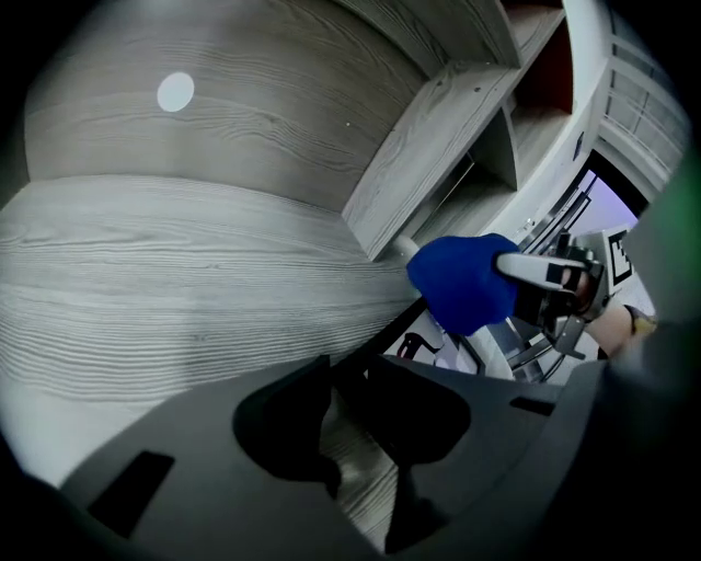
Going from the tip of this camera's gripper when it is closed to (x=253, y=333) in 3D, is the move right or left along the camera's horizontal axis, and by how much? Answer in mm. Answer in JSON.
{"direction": "left", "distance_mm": 70}

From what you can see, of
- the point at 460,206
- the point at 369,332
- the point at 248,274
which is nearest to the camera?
the point at 248,274

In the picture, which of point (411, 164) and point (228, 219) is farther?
point (411, 164)

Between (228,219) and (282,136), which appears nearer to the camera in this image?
(228,219)

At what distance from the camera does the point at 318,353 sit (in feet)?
0.36

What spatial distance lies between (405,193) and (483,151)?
0.819ft

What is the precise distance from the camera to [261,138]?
0.527ft

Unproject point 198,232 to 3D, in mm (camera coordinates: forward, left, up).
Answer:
(118, 139, 44)

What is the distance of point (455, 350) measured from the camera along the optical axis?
0.19m

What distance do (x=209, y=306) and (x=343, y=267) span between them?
13.8 centimetres

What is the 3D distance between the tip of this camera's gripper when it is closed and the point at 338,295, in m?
0.07

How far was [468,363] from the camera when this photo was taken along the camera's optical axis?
0.18m

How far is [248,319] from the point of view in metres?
0.10

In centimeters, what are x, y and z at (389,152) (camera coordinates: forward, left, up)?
(21.1, -6.0, 19.4)

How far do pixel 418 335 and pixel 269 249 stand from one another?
0.586ft

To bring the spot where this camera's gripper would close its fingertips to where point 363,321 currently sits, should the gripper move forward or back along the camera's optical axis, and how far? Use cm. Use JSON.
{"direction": "forward", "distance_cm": 4.2}

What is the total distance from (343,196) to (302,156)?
10.1 centimetres

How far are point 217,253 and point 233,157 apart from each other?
0.508ft

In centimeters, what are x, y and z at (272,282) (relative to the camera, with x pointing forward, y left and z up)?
(13.0, 6.4, -0.2)

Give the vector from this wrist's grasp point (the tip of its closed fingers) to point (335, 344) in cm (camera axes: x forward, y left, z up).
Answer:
(1.2, 1.9, 0.4)

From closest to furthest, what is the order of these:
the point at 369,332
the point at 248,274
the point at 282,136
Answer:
the point at 248,274, the point at 369,332, the point at 282,136

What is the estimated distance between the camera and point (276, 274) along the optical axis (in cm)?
13.7

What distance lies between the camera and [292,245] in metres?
0.17

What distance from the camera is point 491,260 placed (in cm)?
14.6

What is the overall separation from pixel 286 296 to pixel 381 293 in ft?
0.38

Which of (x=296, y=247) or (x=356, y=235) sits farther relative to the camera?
(x=356, y=235)

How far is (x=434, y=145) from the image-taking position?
0.16m
